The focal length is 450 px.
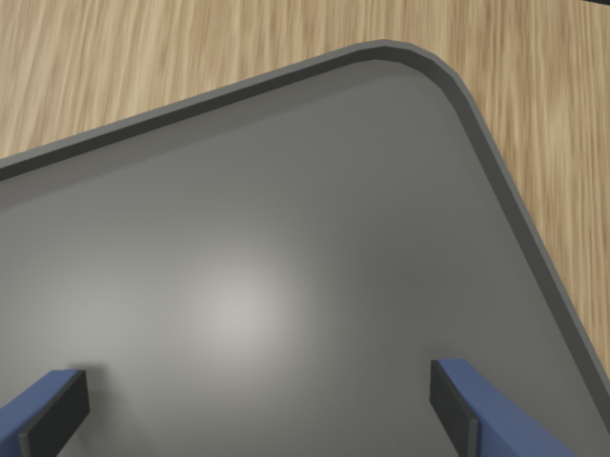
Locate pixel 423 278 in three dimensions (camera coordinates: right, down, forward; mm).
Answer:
(41, 17, 156)

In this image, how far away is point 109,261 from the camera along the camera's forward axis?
14.0 centimetres

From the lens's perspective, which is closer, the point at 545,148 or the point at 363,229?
the point at 363,229

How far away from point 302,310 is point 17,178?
0.10 metres

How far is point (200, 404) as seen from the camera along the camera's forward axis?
0.452ft

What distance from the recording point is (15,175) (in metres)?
0.14

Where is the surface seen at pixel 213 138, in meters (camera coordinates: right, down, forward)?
(-0.030, -0.030, 0.152)

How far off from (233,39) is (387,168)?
0.07 meters

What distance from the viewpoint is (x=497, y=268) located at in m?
0.16

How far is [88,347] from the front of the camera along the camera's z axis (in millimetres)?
135

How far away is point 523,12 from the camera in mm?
184

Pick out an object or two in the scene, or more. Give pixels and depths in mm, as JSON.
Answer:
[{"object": "tray", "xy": [289, 269], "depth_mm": 149}]

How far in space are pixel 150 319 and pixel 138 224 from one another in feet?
0.10

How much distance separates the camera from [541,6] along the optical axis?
18.6 cm

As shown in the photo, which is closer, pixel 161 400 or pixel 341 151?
pixel 161 400

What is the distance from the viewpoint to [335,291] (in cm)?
15.0
